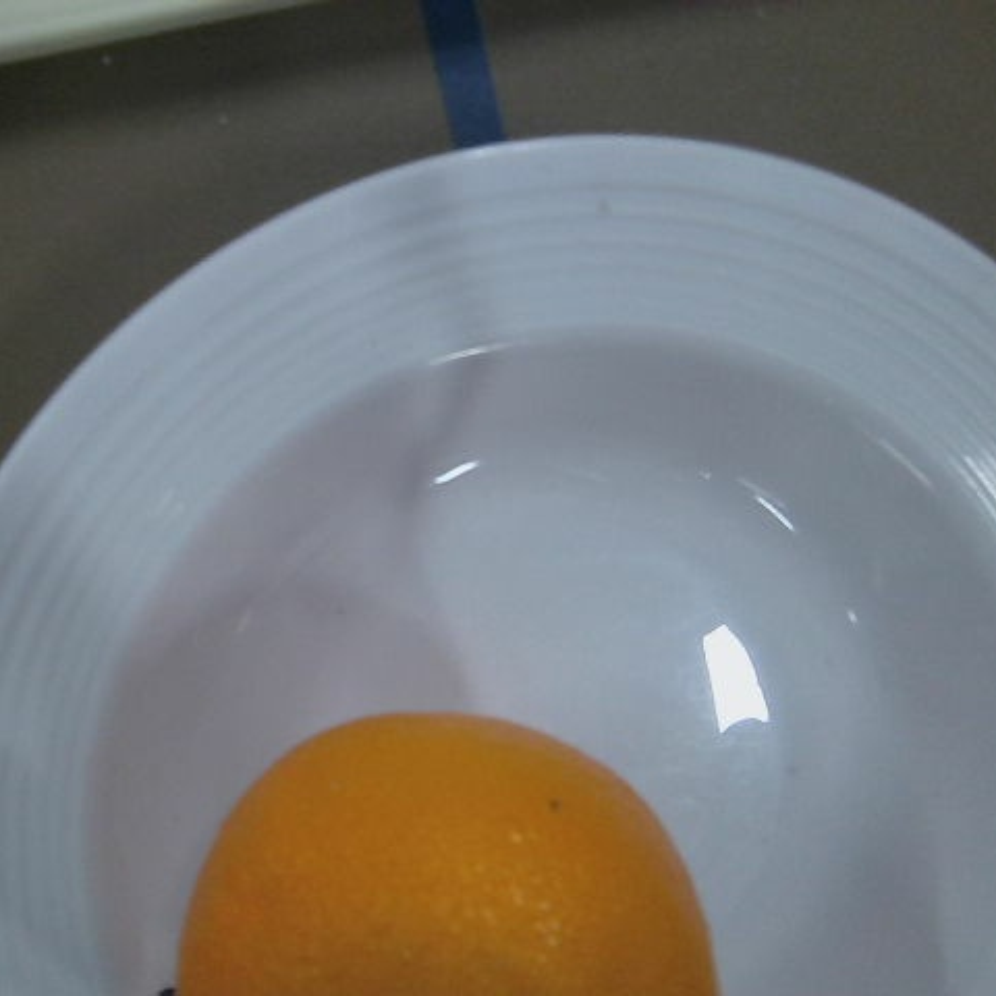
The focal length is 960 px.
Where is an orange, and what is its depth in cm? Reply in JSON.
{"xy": [416, 851], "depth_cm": 12.9}
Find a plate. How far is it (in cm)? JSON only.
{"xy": [619, 445], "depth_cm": 17.1}
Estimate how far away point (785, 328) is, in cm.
14.9
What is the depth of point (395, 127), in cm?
17.2
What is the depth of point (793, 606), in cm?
17.7
